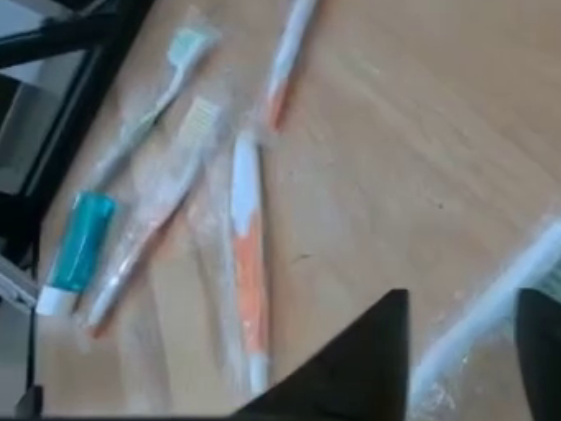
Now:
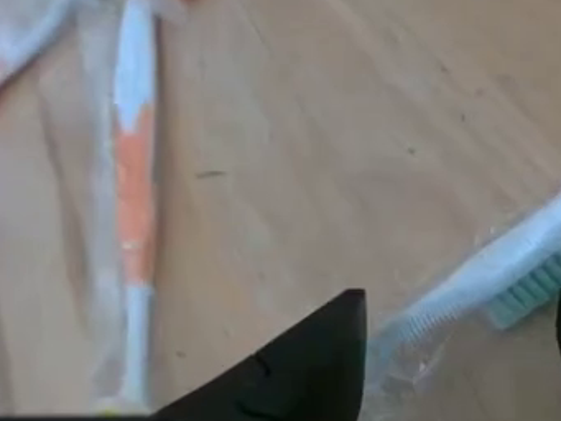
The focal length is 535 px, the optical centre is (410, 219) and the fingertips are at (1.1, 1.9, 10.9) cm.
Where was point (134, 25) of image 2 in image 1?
[242, 155]
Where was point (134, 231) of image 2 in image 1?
[251, 311]
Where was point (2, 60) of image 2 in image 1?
[165, 202]
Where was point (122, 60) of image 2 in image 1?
[235, 182]
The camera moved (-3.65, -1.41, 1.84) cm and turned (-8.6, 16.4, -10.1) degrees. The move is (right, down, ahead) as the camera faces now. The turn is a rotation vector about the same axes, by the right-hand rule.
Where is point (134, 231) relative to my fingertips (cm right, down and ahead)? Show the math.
Same point in image 1: (251, 311)
Lens distortion: small
Without the rotation = (251, 311) rotated by (8.6, -16.4, 10.1) degrees = (58, 189)
Shift in x = 58 - 134 = -76 px
Pixels from centre = 58 - 410 = -352 px
Depth = (focal length · move right - pixels from centre · move ahead) / shift = (535 · (-3.65) - (-352) · 1.84) / (-76) = (-1952.75 - (-647.68)) / (-76) = -1305.07 / (-76) = 17.2 cm
Right of the camera = (x - centre x) · depth / focal length = (134 - 410) · 17.2 / 535 = -8.9 cm
Down from the camera = (y - centre y) · depth / focal length = (231 - 219) · 17.2 / 535 = 0.4 cm
Offset = (right, down, depth) - fingertips = (-8.9, 0.4, 17.2) - (1.1, 1.9, 10.9) = (-10.0, -1.5, 6.3) cm
Between the fingers? no
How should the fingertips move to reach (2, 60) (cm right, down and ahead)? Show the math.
Same point in image 1: (165, 202)
Lens distortion: small
Without the rotation = (165, 202) rotated by (8.6, -16.4, 10.1) degrees = (-47, 40)
Shift in x = -47 - 2 = -49 px
Pixels from centre = -47 - 410 = -457 px
Depth = (focal length · move right - pixels from centre · move ahead) / shift = (535 · (-3.65) - (-457) · 1.84) / (-49) = (-1952.75 - (-840.88)) / (-49) = -1111.87 / (-49) = 22.7 cm
Right of the camera ≈ -17.5 cm
Down from the camera ≈ -6.9 cm
Offset = (right, down, depth) - fingertips = (-17.5, -6.9, 22.7) - (1.1, 1.9, 10.9) = (-18.6, -8.8, 11.8) cm
Between the fingers? no
